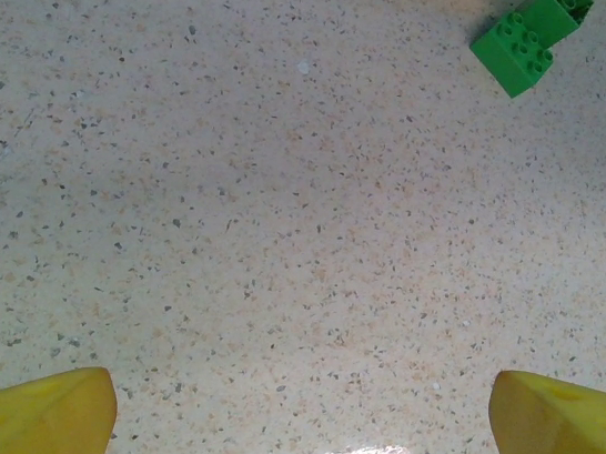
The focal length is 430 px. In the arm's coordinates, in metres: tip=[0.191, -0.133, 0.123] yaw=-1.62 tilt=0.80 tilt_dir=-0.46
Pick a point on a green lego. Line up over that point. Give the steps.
Green lego: at (511, 51)
Going straight down, the gripper lands at: (206, 366)
Error right in the image ~ 0.185 m
Error up in the image ~ 0.200 m
Image right, in the arm's axes = (cos(yaw), sin(yaw)) = (cos(-1.62), sin(-1.62)) = (-0.049, -0.999)
Image up, in the arm's axes = (-sin(yaw), cos(yaw)) = (0.999, -0.049)
Move = error right * image right + error up * image up = 0.185 * (-0.049, -0.999) + 0.200 * (0.999, -0.049) = (0.191, -0.195) m
Target = tip + move = (0.191, -0.133) + (0.191, -0.195) = (0.382, -0.328) m
Length of the move = sqrt(0.191**2 + (-0.195)**2) = 0.273 m
Lined up before moving (within 0.02 m)? 0.273 >= 0.02, so no
